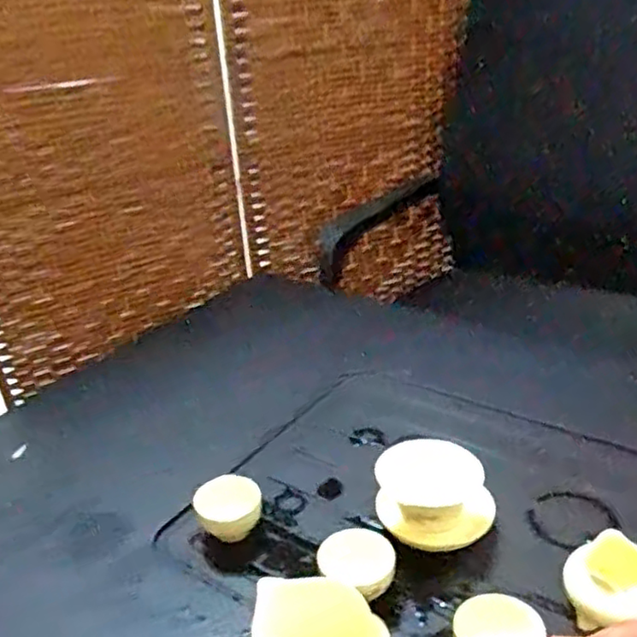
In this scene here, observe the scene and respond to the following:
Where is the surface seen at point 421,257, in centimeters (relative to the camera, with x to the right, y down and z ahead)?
(21.4, -11.9, 145.1)

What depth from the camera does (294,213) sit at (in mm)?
1322

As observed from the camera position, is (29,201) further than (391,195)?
No

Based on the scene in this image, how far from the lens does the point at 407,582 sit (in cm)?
61.0

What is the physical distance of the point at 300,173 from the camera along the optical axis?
1.293 meters

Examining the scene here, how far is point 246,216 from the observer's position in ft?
4.189

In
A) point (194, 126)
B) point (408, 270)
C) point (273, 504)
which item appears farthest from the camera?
point (408, 270)

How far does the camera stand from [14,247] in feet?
3.525

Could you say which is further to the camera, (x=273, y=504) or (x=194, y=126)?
(x=194, y=126)

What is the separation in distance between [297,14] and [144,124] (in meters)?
0.312

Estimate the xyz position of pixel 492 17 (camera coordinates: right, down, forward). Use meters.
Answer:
(0.300, -0.512, 1.261)

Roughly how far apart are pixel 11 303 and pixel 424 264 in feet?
2.683

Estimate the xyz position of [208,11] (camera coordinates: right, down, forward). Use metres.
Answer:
(-0.174, -0.469, 1.118)

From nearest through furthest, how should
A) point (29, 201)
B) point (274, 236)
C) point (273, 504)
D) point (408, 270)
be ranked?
point (273, 504)
point (29, 201)
point (274, 236)
point (408, 270)

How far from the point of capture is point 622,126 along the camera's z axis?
4.177 ft

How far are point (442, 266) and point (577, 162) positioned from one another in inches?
12.85

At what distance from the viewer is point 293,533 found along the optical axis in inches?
23.91

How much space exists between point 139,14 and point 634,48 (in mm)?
805

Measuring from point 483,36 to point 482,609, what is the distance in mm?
1083

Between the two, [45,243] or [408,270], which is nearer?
[45,243]

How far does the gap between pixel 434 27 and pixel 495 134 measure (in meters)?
0.222

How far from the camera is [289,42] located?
120.4 centimetres

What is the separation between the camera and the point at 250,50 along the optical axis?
1.173m
